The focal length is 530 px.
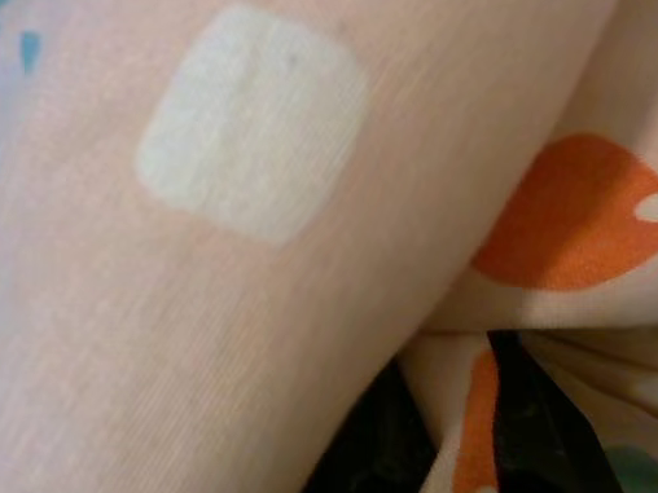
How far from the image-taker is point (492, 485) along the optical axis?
66mm

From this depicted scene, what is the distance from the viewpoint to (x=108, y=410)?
52 mm

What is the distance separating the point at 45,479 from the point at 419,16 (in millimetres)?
58

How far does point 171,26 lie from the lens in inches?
2.20

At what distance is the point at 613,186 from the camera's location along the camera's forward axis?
0.068 meters

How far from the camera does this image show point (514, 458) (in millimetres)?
66

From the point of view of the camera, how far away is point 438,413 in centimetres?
7.0

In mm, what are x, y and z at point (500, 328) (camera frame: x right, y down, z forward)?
(26, 12, 77)

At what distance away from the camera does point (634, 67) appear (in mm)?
65

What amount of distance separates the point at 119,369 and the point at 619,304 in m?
0.063

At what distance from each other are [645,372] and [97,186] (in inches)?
3.45

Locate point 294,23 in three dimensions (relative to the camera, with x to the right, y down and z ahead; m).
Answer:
(-0.003, -0.023, 0.054)

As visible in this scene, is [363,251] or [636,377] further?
[636,377]

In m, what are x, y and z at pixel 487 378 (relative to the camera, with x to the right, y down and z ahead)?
(0.022, 0.019, 0.072)

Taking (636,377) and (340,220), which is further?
(636,377)

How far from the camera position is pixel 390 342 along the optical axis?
67mm

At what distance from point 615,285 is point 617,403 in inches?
1.26

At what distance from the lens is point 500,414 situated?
71mm

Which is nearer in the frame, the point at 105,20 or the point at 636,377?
the point at 105,20

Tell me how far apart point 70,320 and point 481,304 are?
0.173ft
